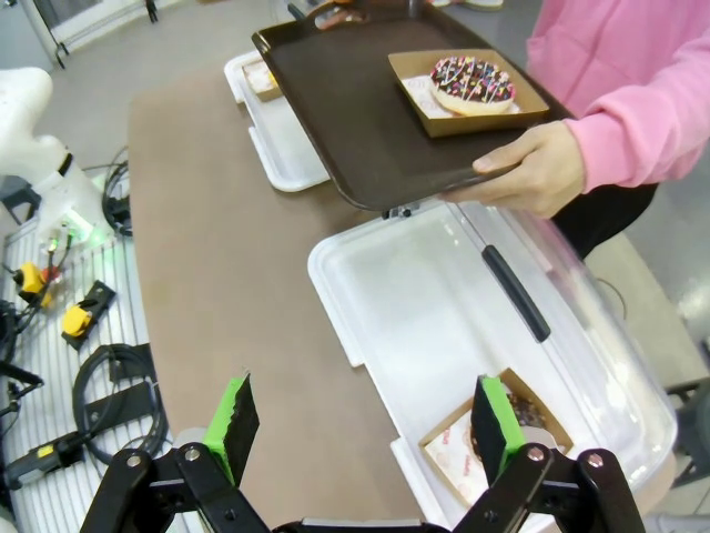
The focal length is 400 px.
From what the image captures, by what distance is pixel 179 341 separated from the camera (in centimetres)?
51.7

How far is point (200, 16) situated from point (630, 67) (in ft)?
11.749

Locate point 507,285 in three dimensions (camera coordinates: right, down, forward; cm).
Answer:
(12.5, 0.9, 31.5)

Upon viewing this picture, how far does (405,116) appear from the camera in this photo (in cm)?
40.2

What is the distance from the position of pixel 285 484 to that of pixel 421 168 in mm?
380

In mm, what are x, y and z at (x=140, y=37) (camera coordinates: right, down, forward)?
(-1925, -2135, 2782)

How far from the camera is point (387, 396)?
17.95 inches

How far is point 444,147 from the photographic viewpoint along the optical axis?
379 mm

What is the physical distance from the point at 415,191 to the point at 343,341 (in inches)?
8.60

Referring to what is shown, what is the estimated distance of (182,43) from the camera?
8.477ft

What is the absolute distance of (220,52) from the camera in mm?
2433

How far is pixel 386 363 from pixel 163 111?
715 millimetres

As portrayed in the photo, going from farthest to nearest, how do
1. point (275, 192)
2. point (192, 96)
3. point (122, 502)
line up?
point (192, 96), point (275, 192), point (122, 502)

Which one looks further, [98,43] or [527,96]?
[98,43]

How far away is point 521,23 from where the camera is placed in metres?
2.438

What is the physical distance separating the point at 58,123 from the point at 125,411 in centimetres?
283.4

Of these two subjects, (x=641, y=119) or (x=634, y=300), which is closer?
(x=641, y=119)

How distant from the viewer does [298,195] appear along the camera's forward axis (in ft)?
2.041

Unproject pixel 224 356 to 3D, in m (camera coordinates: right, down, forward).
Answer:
(-0.172, 0.107, 0.504)

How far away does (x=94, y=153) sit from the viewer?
2.026 meters

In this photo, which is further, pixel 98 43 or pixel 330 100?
pixel 98 43

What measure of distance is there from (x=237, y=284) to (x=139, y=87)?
2.606 meters

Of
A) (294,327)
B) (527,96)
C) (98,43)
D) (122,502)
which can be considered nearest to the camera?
(122,502)
